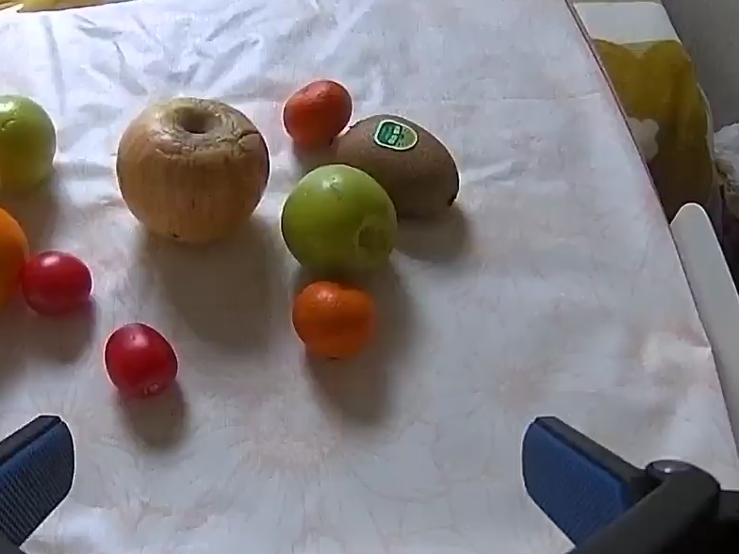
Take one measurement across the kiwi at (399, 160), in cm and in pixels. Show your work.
Actual size ≈ 6.3 cm
Endpoints: (357, 122), (449, 205)
Size in pixels = √((449 - 357)² + (205 - 122)²) = 124 px
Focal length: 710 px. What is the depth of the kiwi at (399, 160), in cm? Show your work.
Distance = focal length × actual size / size in pixels = 710 × 6.3 / 124 = 36.1 cm
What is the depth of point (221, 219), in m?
0.32
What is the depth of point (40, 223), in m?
0.36
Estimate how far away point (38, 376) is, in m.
0.31
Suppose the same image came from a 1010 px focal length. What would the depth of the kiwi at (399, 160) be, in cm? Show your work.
Distance = focal length × actual size / size in pixels = 1010 × 6.3 / 124 = 51.3 cm
